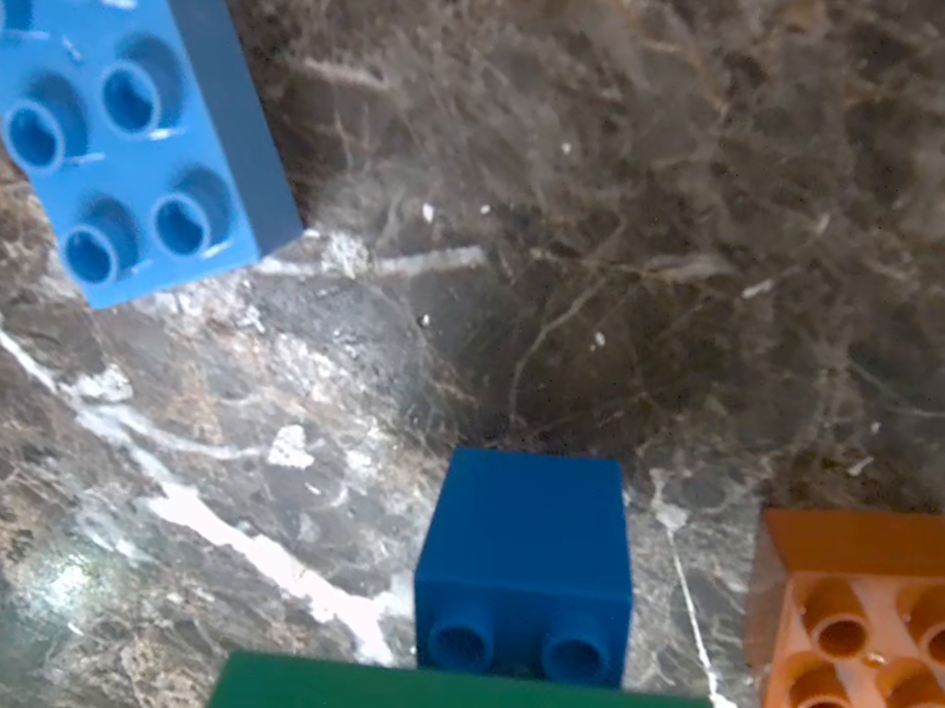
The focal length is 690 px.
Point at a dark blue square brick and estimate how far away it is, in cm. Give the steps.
Pixel: (526, 562)
Edge pixels: (419, 558), (630, 575)
Size in pixels = √((630 - 419)² + (575 - 558)²) = 212 px
True size ≈ 3.1 cm
Depth = focal length × true size / size in pixels = 690 × 3.1 / 212 = 10.1 cm
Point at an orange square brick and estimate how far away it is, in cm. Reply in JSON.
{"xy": [877, 598], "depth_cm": 11.2}
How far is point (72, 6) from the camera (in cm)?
9.2
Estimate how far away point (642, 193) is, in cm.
11.1
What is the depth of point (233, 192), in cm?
10.1
